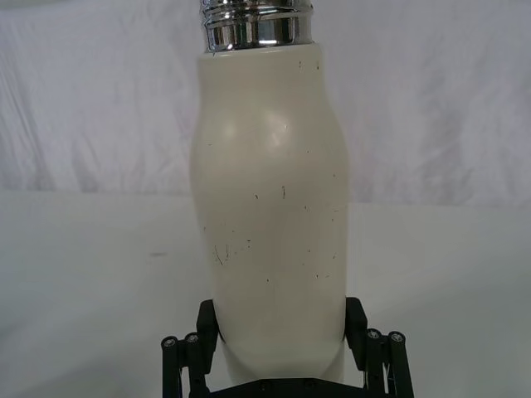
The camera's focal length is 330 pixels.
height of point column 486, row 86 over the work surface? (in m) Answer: 0.148 m
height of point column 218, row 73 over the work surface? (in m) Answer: 0.197 m
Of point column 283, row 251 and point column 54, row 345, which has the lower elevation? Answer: point column 54, row 345
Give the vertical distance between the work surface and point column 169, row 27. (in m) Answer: 0.256 m
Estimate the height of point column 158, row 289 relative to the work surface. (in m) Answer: 0.000 m
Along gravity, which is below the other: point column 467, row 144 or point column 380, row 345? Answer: point column 467, row 144
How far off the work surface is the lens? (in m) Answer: 0.200 m
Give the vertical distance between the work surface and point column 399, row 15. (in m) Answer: 0.240 m
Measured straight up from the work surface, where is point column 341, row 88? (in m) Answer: 0.154 m
